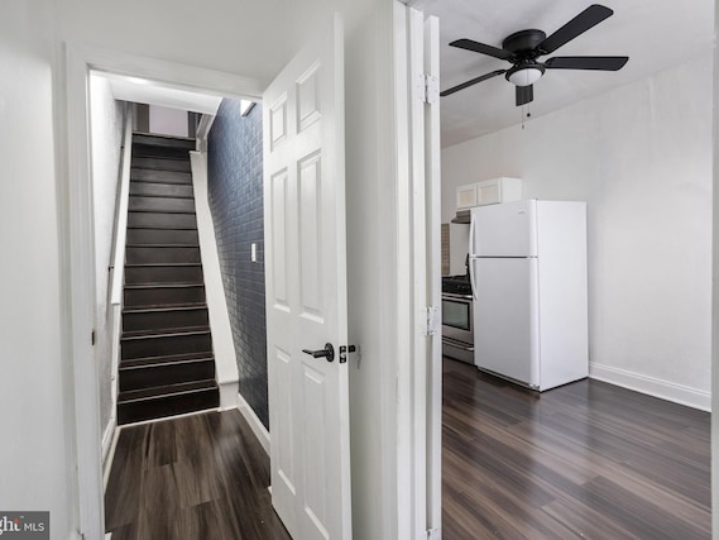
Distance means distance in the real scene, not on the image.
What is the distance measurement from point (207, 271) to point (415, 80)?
3.45 meters

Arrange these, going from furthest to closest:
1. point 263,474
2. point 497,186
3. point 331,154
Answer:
point 497,186
point 263,474
point 331,154

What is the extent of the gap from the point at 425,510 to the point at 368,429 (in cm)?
35

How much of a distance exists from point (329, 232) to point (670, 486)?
7.91 ft

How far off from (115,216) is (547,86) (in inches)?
166

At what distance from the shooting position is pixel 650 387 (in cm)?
338

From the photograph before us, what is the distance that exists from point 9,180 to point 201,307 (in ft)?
9.89

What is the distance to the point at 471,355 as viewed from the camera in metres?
4.43

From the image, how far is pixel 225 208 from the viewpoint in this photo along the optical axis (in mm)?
3884

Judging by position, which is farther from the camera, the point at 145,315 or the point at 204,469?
the point at 145,315

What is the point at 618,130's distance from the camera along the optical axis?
11.7 ft

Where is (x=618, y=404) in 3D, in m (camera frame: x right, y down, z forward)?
(2.22, 1.15, 3.23)

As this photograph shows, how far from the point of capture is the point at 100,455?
67.8 inches

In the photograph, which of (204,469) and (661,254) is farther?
(661,254)

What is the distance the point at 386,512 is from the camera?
136 cm

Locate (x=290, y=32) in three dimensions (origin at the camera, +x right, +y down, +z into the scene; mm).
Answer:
(-368, -1265, 2044)

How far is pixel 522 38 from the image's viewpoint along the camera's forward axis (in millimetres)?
2548

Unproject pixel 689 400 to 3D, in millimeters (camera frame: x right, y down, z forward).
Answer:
(2734, 1078, 3119)

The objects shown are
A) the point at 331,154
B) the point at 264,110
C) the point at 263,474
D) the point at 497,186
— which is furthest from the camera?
the point at 497,186

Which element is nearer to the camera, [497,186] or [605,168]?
[605,168]

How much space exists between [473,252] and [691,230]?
1848 millimetres

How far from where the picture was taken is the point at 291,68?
1.64 meters

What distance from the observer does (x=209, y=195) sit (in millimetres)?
4920
